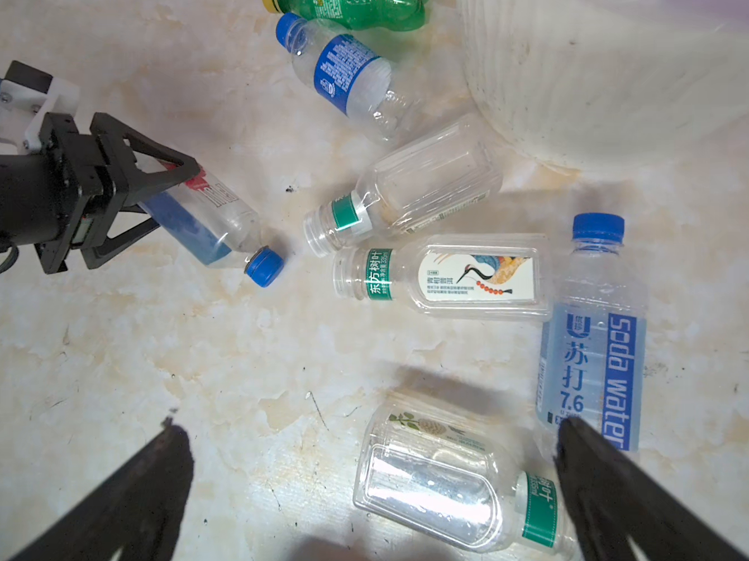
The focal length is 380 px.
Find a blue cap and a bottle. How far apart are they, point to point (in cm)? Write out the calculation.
Blue cap: pixel (595, 225), depth ≈ 26.6 cm
Bottle: pixel (438, 174), depth ≈ 29.2 cm
Difference across the image ≈ 11.3 cm
Depth difference = 29.2 − 26.6 = 2.6 cm
Straight-line distance = √(difference across the image² + depth difference²) = √(11.3² + 2.6²) = 11.6 cm
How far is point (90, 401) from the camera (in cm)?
38.9
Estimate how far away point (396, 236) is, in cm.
33.6
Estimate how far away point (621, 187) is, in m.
0.303
